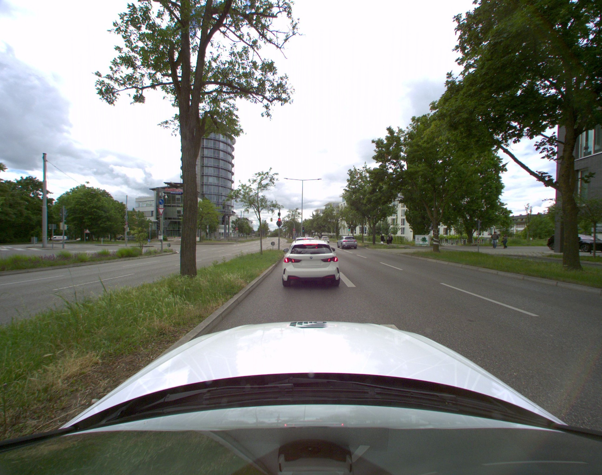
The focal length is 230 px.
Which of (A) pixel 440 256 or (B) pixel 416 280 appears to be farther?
(A) pixel 440 256

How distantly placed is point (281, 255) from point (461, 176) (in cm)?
1343

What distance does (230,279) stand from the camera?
565 centimetres

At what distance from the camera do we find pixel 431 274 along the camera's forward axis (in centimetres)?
891

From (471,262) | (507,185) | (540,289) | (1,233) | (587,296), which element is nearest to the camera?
(587,296)

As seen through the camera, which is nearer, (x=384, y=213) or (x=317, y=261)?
(x=317, y=261)

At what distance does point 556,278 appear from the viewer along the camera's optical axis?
693cm

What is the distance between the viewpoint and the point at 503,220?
29464 millimetres

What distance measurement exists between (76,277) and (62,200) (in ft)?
187

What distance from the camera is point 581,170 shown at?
53.9 ft

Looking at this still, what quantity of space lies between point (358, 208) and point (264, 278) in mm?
27497

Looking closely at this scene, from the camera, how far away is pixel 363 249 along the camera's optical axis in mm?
26439

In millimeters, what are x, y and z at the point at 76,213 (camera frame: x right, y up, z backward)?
(-48510, 4738, -47798)

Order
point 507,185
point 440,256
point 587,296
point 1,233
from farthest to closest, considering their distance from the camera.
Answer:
point 1,233 > point 507,185 > point 440,256 > point 587,296

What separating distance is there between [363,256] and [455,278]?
31.1 feet

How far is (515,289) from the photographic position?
6.26 m

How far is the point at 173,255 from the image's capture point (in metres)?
22.3

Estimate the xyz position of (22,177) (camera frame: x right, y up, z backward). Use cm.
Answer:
(-7140, 1462, -5680)

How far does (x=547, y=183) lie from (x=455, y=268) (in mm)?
4457

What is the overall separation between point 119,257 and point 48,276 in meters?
7.74

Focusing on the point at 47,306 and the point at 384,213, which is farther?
the point at 384,213

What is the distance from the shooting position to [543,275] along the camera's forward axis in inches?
286

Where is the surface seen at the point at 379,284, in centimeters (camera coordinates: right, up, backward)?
(233, -152, -709)
